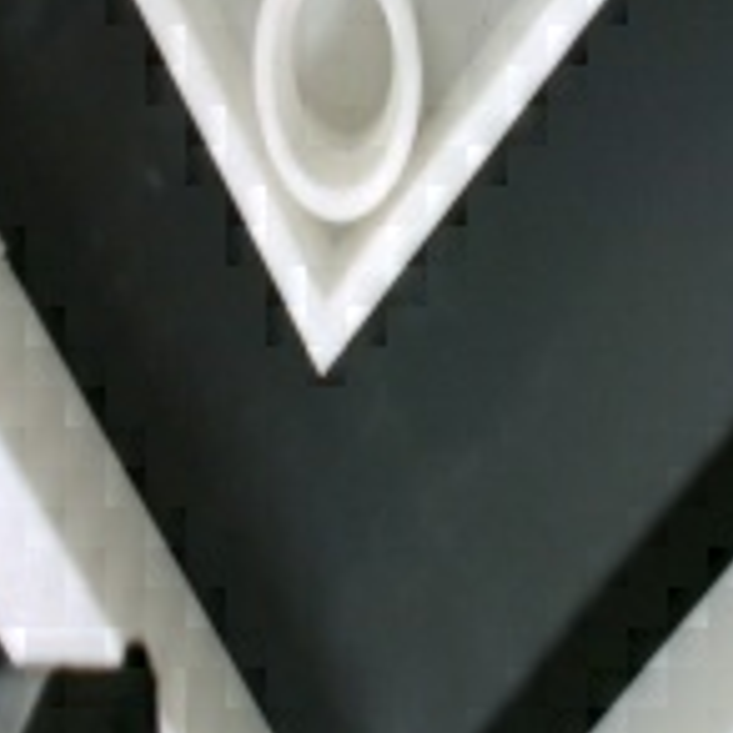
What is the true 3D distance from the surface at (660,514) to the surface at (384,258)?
Around 90 millimetres.
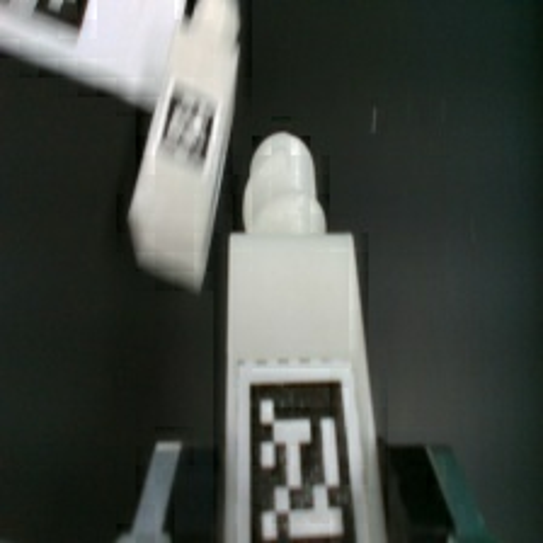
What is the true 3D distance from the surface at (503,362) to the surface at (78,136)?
Around 228 millimetres.
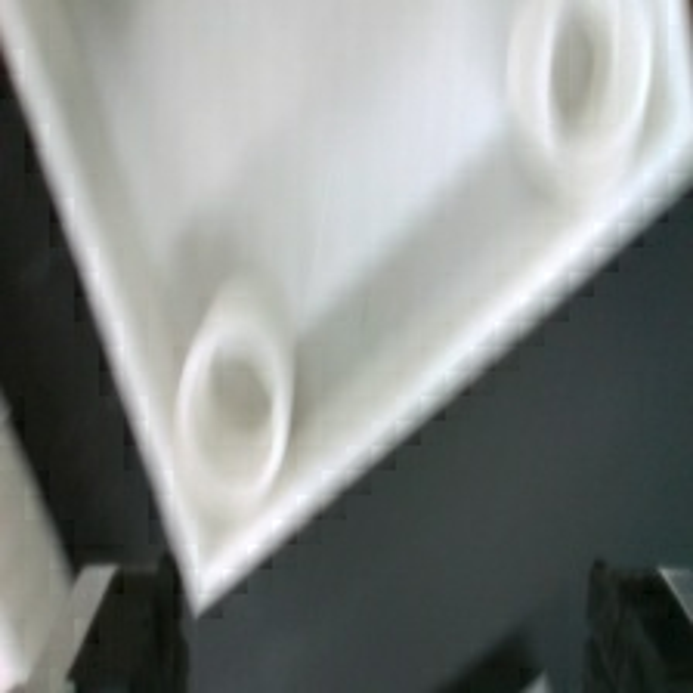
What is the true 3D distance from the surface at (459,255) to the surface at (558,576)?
Around 85 millimetres.
